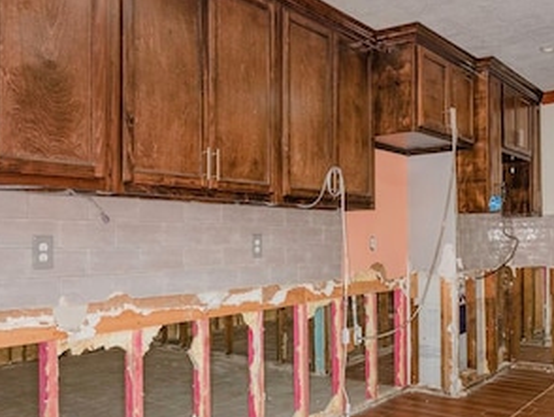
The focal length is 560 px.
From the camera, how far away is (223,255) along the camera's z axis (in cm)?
342

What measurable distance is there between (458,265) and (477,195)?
1.91ft

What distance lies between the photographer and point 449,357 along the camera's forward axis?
13.6ft

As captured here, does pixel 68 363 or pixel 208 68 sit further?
pixel 68 363

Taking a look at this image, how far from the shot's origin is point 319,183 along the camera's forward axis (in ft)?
11.4

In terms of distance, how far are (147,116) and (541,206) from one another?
13.5 feet

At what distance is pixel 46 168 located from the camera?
2.31 meters

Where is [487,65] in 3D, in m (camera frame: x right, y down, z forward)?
(1.68, -1.14, 4.25)

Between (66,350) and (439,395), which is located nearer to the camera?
(66,350)

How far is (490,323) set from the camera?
4.67 metres

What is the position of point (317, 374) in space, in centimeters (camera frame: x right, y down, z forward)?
(36, 139, 460)

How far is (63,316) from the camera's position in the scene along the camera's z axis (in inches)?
99.2

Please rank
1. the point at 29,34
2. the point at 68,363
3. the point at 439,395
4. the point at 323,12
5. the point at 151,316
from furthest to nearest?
the point at 68,363, the point at 439,395, the point at 323,12, the point at 151,316, the point at 29,34

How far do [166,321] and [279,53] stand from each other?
5.18ft

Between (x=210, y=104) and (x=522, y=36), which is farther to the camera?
(x=522, y=36)

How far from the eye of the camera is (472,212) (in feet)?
14.3

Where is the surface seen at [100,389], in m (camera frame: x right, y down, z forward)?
(-1.39, 1.49, 4.84)

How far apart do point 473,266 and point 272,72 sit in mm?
2538

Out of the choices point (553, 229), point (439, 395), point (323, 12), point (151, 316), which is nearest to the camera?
point (151, 316)

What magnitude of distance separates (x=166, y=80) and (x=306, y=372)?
6.14 ft

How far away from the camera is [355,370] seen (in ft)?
15.7

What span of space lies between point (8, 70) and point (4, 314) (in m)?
0.92

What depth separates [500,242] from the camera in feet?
16.5
